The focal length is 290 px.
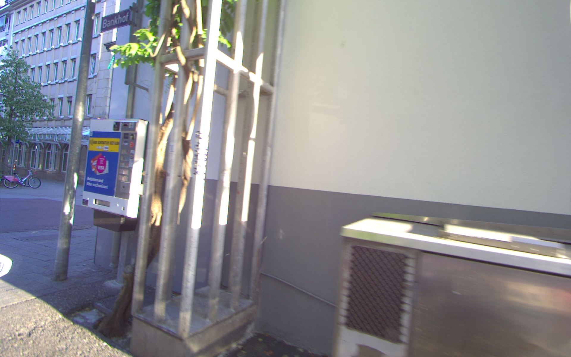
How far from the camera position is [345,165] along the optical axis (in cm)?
252

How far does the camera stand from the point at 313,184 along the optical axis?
2648 mm

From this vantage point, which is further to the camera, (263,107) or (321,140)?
(263,107)

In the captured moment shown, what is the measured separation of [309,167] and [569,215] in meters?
1.80

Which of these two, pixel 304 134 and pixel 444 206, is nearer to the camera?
pixel 444 206

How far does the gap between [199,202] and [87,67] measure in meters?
2.38

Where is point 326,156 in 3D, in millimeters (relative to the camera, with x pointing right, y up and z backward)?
(352, 257, -2614)

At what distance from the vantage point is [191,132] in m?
2.45

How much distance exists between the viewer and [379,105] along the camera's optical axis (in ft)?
7.91

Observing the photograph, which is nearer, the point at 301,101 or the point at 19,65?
the point at 301,101

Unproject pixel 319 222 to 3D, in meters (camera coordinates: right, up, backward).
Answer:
(0.29, -0.30, -2.58)

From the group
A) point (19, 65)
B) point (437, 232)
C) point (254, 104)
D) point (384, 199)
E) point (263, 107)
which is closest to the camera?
point (437, 232)

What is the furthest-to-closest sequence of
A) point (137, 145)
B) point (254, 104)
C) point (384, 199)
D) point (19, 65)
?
1. point (19, 65)
2. point (137, 145)
3. point (254, 104)
4. point (384, 199)

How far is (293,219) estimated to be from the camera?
8.86 feet

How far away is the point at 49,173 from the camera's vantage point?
25015mm

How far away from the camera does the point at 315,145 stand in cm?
267

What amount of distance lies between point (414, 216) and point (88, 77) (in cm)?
398

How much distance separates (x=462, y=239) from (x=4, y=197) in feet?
55.7

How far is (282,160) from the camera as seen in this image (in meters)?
2.83

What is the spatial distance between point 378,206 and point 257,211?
1184mm

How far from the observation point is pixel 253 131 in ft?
8.53

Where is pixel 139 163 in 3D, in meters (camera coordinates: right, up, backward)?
(-1.61, 0.24, -3.20)

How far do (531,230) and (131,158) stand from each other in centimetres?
352
